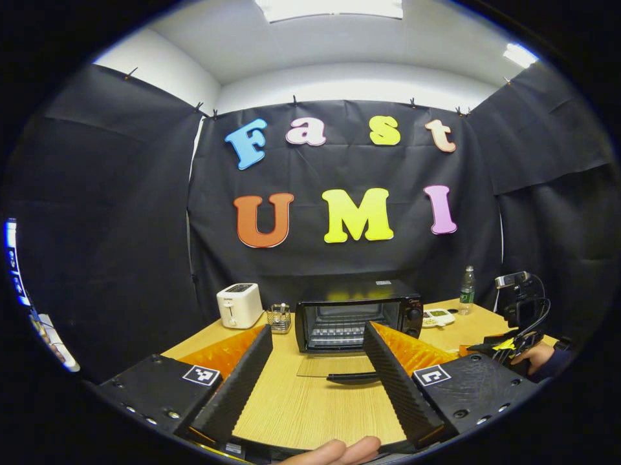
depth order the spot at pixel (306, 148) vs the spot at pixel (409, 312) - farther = spot at pixel (306, 148)
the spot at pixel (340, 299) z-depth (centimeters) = 46.7
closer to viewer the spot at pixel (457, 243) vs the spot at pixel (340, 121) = spot at pixel (457, 243)
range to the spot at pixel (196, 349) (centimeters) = 43.6
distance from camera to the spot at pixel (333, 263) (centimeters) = 89.3
